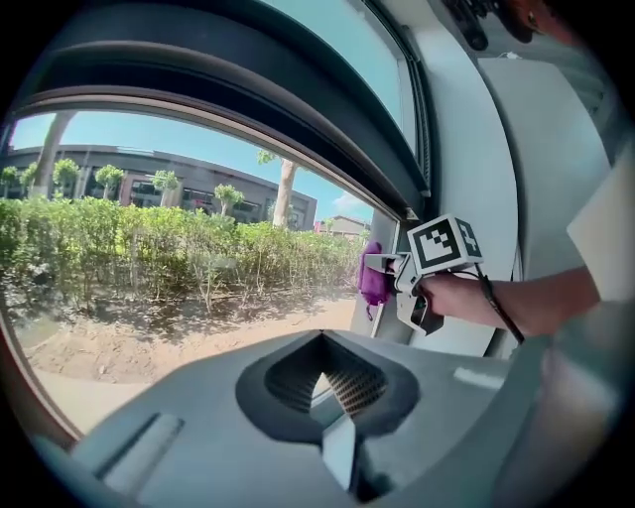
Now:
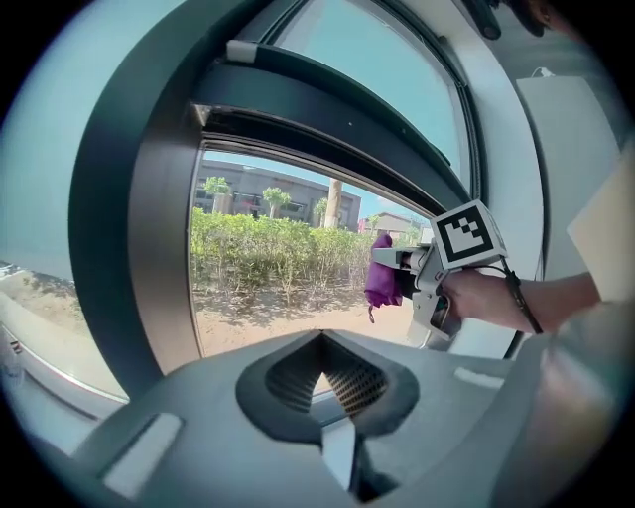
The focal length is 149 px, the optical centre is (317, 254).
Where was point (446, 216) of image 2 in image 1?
moved
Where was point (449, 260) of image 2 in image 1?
moved
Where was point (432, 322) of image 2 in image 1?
moved
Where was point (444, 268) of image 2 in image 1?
moved
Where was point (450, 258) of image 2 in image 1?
moved
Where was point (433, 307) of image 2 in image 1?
moved
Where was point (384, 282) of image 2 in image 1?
moved
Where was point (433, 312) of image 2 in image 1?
moved
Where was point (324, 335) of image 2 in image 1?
on the gripper
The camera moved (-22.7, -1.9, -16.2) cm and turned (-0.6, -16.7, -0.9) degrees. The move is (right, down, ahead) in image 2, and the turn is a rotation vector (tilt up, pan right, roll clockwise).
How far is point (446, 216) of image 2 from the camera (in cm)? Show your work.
Match in image 1: it moved, so can't triangulate
Depth by eye ≈ 13.8 cm
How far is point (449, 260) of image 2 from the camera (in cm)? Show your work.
Match in image 1: it moved, so can't triangulate
Depth by eye ≈ 13.2 cm
